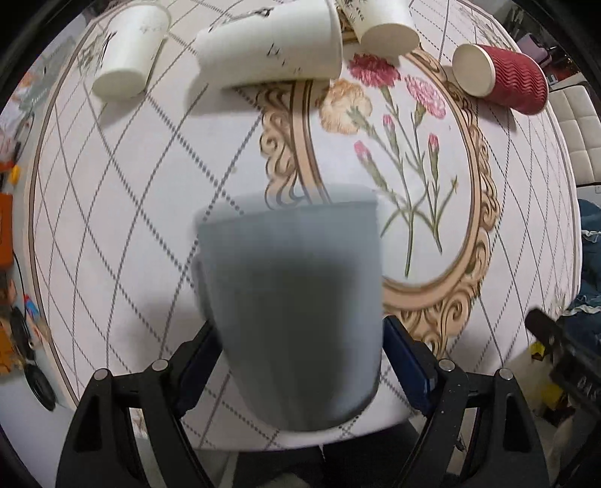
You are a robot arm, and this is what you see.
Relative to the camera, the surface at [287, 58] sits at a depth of 10.1 cm.
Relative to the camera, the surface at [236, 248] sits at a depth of 6.8 cm.
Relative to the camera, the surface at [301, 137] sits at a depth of 14.7 cm.
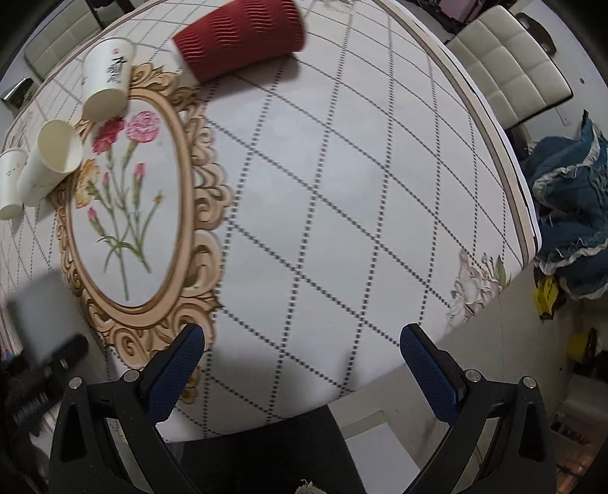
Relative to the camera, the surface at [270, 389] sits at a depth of 17.4 cm.
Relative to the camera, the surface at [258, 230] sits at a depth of 17.5 cm.
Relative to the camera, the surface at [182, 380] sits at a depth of 7.9 cm.
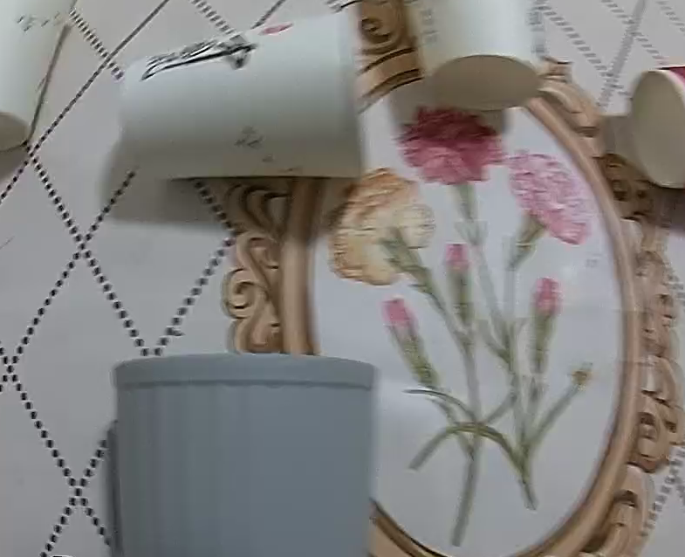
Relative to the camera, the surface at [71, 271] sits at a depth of 21.9 cm.
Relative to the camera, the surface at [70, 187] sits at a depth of 23.0 cm.
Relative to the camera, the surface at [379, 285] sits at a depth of 22.6 cm.
